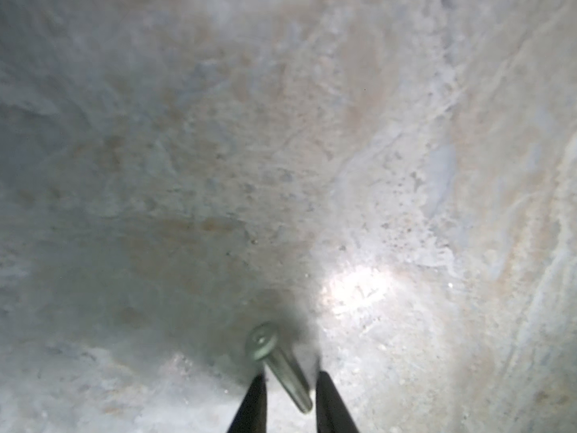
Estimate depth: the thin silver screw at (280, 368).
0.09 meters
Estimate depth: the spot at (59, 269).
0.08 meters
Estimate depth: the spot at (329, 207).
0.08 meters
Estimate depth: the spot at (7, 254).
0.07 meters
Estimate depth: the spot at (32, 216).
0.07 meters
Estimate depth: the spot at (365, 185).
0.08 meters
How far is the thin silver screw at (280, 368) away from the spot at (59, 269)?
0.07 meters
